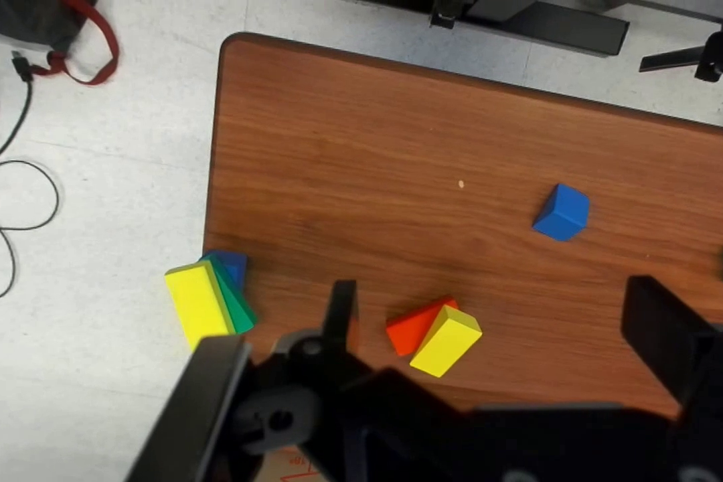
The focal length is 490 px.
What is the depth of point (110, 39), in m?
1.023
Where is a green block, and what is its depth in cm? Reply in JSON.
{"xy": [241, 313], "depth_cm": 35.2}
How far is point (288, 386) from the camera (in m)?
0.110
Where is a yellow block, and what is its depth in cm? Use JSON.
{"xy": [452, 335], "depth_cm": 37.2}
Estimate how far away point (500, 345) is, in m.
0.417
